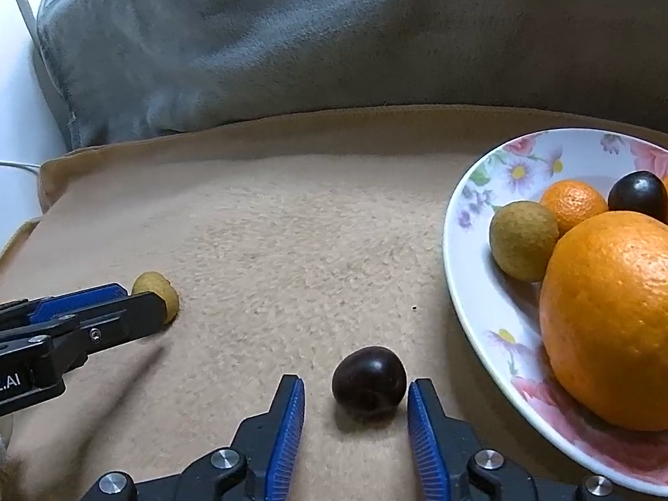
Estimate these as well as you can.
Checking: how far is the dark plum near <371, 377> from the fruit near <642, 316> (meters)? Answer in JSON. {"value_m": 0.081}
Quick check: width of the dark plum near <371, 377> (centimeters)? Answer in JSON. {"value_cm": 2.4}
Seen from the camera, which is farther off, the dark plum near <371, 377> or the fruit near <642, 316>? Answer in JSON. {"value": "dark plum"}
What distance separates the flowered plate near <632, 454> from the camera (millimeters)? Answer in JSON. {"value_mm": 78}
